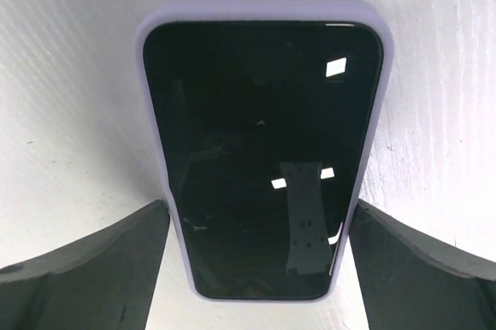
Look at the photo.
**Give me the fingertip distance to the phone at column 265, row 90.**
6.2 cm away.

